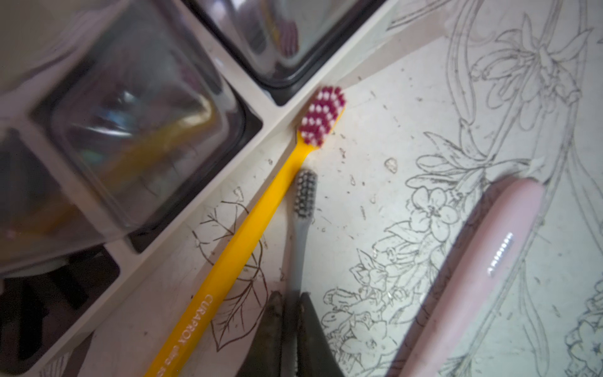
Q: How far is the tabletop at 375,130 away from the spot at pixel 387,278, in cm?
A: 6.3 centimeters
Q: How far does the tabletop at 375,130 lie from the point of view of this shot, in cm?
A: 9.6 centimeters
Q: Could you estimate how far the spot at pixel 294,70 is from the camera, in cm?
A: 8.0 centimeters
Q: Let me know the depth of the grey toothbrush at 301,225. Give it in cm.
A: 9.3 centimeters
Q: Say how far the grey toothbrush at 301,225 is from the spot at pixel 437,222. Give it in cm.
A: 6.1 centimeters
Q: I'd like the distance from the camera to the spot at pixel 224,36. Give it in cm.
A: 7.9 centimeters
